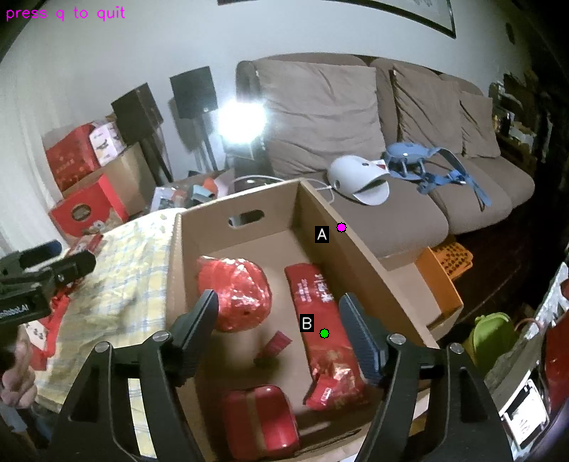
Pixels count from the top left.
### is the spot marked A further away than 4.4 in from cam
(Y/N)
Y

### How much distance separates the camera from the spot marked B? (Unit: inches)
Its depth is about 10.5 in.

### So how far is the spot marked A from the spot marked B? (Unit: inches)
It comes to 5.6 in.

